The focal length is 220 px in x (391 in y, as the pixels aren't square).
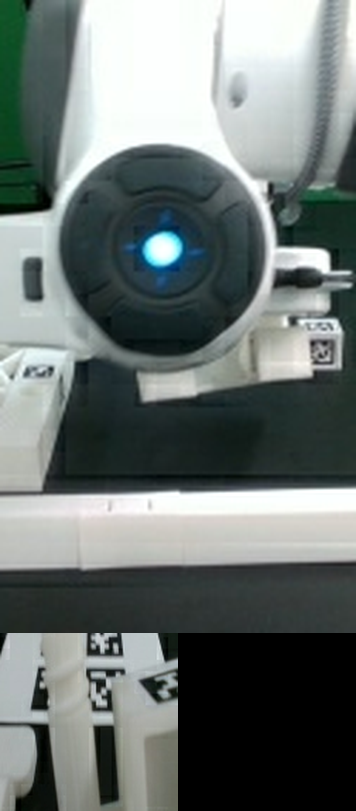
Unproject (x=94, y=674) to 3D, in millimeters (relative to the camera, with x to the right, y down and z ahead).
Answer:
(6, -33, 275)

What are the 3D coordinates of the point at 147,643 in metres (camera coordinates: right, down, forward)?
(0.080, -0.060, 0.306)

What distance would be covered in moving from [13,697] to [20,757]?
82 mm

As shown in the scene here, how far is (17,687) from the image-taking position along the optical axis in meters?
0.27

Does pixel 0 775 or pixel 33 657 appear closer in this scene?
pixel 0 775

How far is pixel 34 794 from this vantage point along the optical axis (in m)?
0.20

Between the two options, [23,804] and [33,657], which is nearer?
[23,804]

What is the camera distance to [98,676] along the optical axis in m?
0.27

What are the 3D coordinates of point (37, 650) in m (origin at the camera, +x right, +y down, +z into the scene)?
(-0.070, -0.055, 0.300)

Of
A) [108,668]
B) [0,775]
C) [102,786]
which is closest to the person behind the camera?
[0,775]

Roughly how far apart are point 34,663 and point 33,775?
0.12m

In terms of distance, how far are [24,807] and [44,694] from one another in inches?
3.53

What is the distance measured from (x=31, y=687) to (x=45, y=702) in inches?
1.01

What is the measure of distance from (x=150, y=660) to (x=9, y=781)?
19.5cm

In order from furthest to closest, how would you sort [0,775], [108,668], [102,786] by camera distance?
[108,668] > [102,786] > [0,775]

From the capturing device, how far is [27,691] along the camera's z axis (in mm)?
261

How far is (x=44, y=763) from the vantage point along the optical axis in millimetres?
214

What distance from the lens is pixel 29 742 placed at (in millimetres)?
195

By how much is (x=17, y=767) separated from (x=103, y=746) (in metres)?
0.09

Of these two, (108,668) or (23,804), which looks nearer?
(23,804)

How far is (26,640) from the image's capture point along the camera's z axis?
1.022 ft

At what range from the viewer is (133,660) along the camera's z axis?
0.29 m

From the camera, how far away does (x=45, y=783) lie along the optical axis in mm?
204
